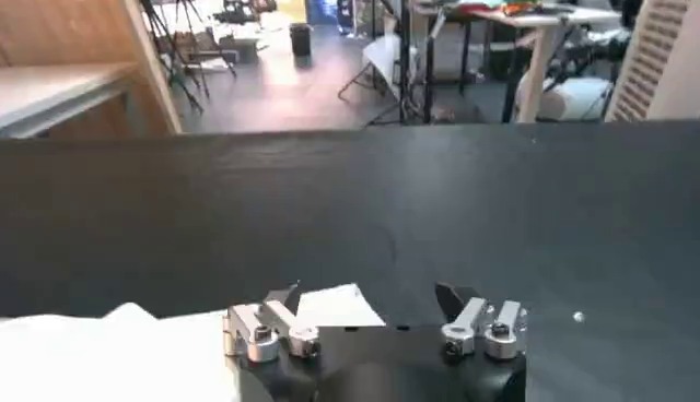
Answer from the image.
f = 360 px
### Would the surface at (27, 111) be more than 180 cm from the camera in this shot?
Nope

### Measure the surface at (479, 231) to the surface at (27, 111), straight line. (in cm) Digits only.
91.5

### distance from camera to the surface at (115, 265), in cm? Digits only.
29.9

